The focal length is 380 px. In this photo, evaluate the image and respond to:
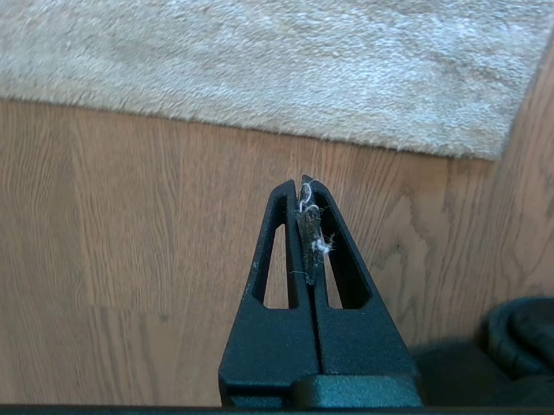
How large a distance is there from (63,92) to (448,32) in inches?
15.98

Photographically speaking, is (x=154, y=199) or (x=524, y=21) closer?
(x=524, y=21)

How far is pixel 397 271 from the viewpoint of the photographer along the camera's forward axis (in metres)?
0.494

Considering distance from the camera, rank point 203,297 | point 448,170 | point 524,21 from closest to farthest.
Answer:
point 524,21 < point 448,170 < point 203,297

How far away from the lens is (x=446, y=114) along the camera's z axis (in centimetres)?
39.6

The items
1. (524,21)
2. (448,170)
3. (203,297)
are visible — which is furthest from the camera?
(203,297)

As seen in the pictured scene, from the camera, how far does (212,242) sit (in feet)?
1.581

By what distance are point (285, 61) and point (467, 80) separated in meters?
0.186

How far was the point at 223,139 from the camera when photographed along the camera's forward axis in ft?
1.410

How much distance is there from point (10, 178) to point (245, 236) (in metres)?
0.302

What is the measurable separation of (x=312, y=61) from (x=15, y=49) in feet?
1.030

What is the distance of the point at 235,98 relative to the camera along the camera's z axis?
401 mm

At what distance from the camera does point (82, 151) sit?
0.439m

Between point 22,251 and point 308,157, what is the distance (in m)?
0.407

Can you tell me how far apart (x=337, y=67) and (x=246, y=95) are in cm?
9.8

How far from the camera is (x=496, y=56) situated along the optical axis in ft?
1.240

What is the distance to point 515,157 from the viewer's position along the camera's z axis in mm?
433

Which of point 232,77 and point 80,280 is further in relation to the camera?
point 80,280

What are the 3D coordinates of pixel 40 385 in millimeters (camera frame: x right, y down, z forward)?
(-389, 294, 592)

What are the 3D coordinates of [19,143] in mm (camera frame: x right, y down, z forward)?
(-309, -77, 436)

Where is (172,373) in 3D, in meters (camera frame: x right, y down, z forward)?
(-0.164, 0.260, 0.574)

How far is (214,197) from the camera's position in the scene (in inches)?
18.03
